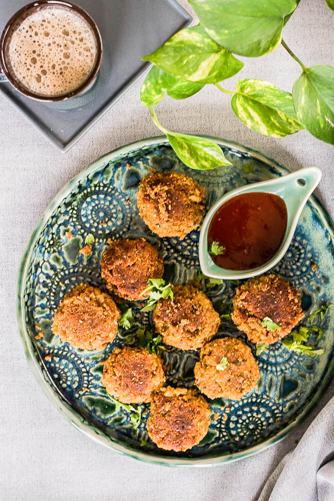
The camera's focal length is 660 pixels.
The teal sauce bowl measures 6.1 cm across.
The chopped cilantro garnish located at column 298, row 340 measures 2.1 cm across.
The golden brown patty located at column 266, row 305 measures 5.8 cm across.
